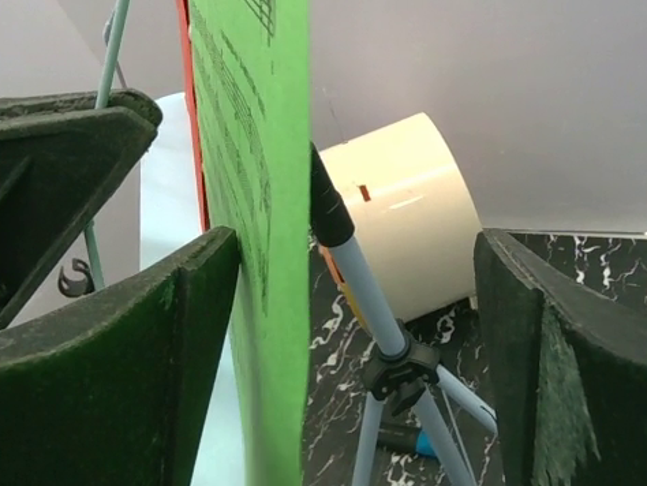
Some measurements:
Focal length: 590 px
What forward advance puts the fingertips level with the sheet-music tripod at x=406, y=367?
8.1 centimeters

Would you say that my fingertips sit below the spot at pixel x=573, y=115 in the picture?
yes

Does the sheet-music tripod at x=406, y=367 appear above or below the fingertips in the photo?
below

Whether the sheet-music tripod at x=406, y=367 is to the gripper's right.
yes

